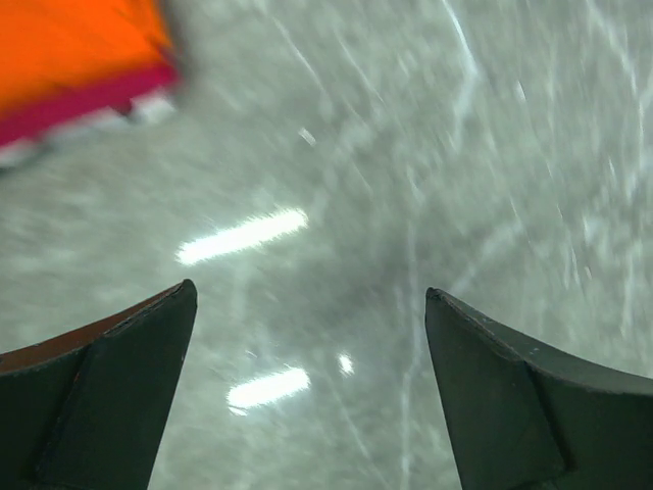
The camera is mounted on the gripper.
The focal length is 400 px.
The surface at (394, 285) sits 32.3 cm from the camera.
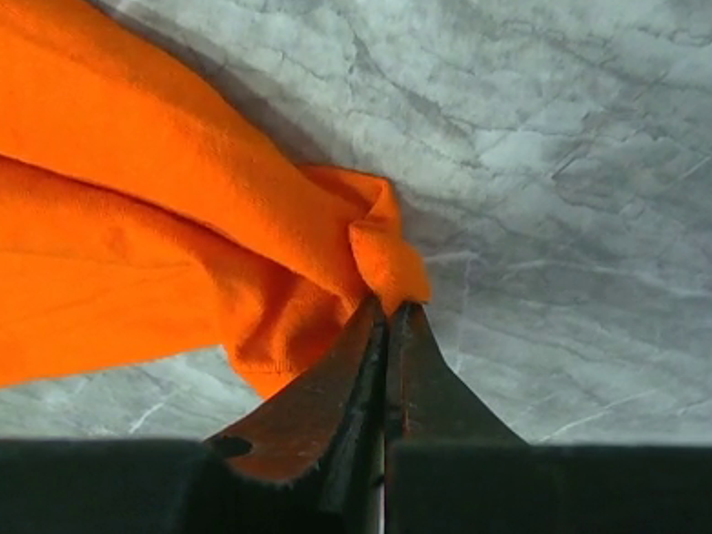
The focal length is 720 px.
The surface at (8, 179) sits 17.1 cm from the camera.
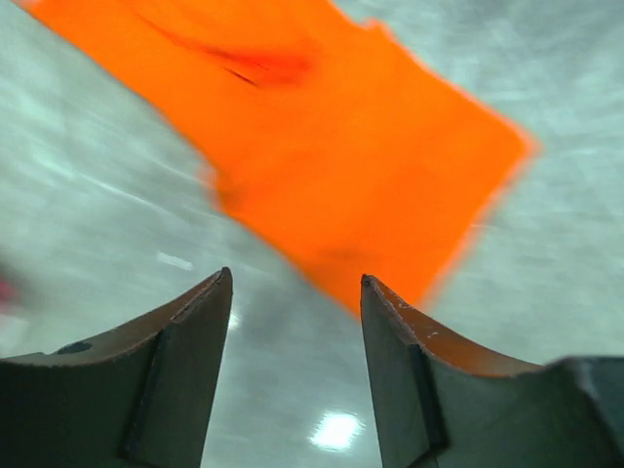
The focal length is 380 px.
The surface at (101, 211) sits 28.5 cm from the camera.
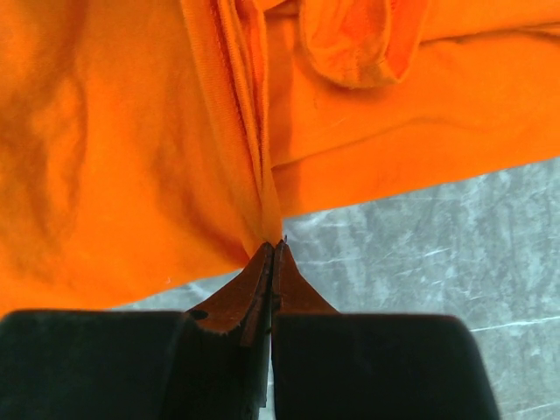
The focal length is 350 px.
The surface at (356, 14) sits 13.1 cm from the camera.
